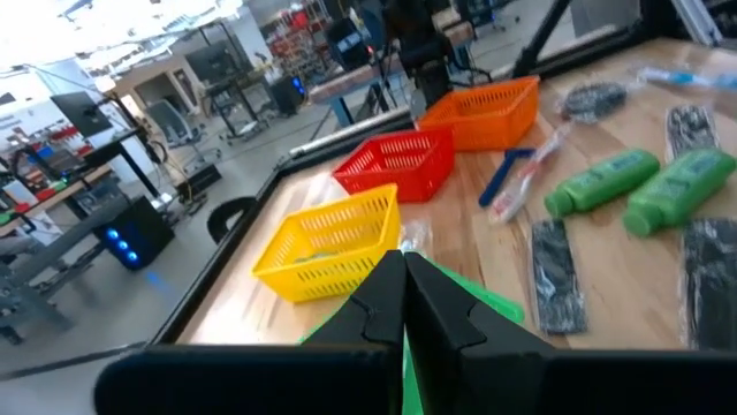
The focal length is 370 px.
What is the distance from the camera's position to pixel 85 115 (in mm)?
3266

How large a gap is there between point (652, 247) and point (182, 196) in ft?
13.148

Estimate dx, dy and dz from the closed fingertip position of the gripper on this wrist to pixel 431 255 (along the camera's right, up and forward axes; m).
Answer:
(0.051, -0.026, 0.268)

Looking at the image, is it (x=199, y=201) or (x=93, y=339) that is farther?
(x=199, y=201)

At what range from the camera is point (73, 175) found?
2854mm

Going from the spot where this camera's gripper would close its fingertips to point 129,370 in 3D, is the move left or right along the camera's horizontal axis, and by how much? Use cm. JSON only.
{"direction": "left", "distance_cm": 3.2}

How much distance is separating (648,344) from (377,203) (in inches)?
10.79

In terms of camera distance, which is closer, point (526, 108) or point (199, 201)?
point (526, 108)

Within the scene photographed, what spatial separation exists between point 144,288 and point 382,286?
3066mm

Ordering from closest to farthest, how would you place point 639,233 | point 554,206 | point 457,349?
point 457,349 < point 639,233 < point 554,206

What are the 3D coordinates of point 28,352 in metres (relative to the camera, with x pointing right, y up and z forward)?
(-2.313, -0.953, 2.500)

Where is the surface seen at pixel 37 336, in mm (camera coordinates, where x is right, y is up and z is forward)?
(-2412, -905, 2675)

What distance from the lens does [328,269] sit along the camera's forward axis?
35.7cm

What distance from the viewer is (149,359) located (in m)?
0.034

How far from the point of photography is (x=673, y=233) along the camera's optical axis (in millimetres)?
278

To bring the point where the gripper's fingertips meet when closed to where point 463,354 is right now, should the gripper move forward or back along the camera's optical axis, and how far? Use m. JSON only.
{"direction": "back", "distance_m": 0.052}

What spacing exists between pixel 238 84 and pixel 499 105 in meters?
4.257

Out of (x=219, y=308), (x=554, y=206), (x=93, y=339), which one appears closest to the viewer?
(x=554, y=206)

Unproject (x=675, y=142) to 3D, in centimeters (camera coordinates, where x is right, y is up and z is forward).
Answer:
(29.9, 6.7, 36.3)

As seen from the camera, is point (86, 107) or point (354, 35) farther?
point (86, 107)

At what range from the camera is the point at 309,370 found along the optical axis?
1.35 inches

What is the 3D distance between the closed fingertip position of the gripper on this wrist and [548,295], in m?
0.210

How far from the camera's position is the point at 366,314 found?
6.8 cm

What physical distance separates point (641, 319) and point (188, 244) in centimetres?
322.5

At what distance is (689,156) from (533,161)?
0.141 metres

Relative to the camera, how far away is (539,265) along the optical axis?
0.301 meters

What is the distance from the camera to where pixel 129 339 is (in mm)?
2115
